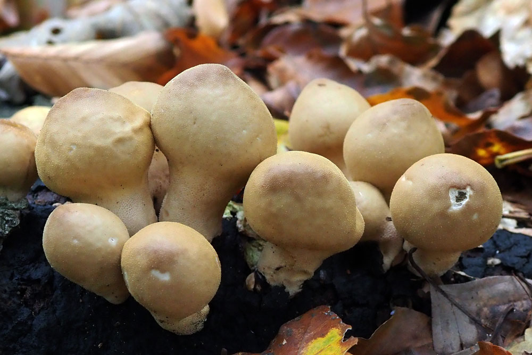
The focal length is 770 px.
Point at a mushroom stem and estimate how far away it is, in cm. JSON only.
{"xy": [195, 203], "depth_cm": 20.0}
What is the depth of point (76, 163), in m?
0.186
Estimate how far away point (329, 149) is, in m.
0.229
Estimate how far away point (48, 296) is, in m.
0.200
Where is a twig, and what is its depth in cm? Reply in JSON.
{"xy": [443, 291], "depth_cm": 21.6}
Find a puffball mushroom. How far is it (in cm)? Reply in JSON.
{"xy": [209, 142], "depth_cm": 18.8}
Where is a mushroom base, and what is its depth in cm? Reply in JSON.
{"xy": [289, 266], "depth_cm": 20.1}
